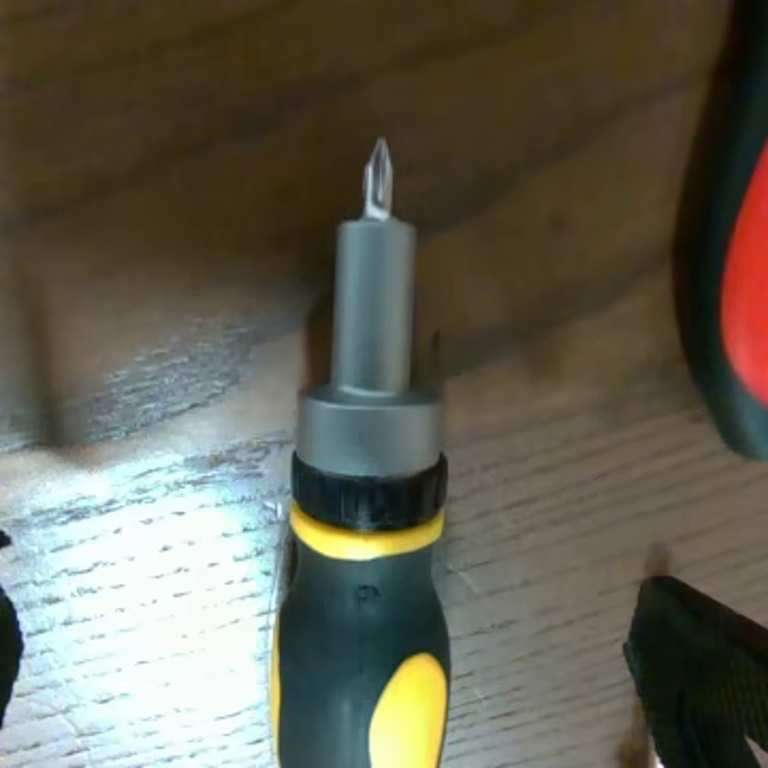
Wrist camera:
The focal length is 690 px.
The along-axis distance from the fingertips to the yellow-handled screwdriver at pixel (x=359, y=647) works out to 5 mm.
